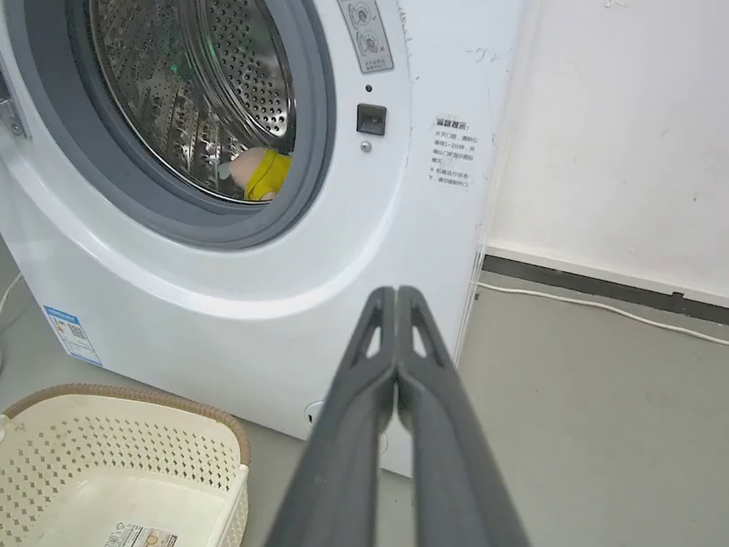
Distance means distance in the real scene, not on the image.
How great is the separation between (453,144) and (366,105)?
7.5 centimetres

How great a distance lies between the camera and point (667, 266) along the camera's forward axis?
0.815 m

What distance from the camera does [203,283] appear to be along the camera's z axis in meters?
0.522

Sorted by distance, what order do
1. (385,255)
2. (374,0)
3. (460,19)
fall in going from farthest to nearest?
(385,255) > (374,0) > (460,19)

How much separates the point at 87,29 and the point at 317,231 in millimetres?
341

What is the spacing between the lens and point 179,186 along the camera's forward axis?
21.69 inches

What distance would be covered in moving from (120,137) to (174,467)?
42.0cm

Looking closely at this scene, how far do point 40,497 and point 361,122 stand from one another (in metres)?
0.600

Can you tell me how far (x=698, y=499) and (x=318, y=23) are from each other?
0.748m

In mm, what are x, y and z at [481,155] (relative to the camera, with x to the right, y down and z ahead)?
(80, -82, 300)

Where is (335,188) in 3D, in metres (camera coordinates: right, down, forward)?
(-0.025, -0.075, 0.384)

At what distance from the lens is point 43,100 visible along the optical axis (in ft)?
1.477

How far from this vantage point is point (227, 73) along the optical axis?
69.7cm

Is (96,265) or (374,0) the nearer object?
(374,0)

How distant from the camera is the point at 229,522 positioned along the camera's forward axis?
0.410 meters

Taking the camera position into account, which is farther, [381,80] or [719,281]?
[719,281]

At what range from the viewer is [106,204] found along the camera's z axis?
51.0cm

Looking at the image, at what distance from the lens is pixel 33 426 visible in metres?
0.526

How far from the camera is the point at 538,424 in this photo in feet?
2.208

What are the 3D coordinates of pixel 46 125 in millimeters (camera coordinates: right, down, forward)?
(-334, -156, 468)

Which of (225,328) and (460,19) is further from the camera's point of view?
(225,328)

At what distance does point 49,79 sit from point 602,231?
87.2cm

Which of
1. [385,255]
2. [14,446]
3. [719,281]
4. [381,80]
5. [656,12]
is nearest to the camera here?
[381,80]
